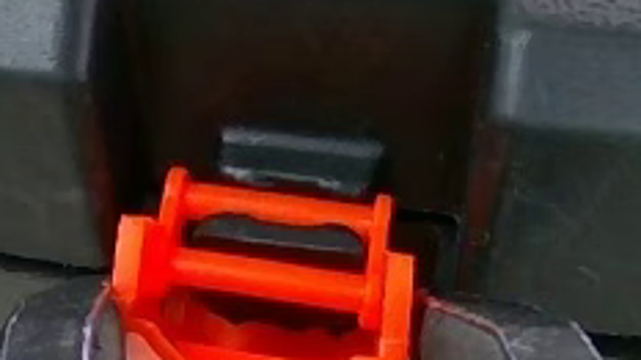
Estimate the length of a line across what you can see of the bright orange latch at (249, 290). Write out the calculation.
Physical span: about 2.8 cm
Endpoints: (113, 273), (410, 312)
Span in pixels = sqrt((410 - 113)^2 + (312 - 273)^2) = 300 px
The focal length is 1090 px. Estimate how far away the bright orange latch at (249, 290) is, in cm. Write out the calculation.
Depth = focal length * physical span / span in pixels = 1090 * 2.8 / 300 = 10.2 cm
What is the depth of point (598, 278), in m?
0.093
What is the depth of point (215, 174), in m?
0.107
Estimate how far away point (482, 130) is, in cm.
8.6
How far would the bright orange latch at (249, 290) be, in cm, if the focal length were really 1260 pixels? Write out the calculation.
Depth = focal length * physical span / span in pixels = 1260 * 2.8 / 300 = 11.8 cm
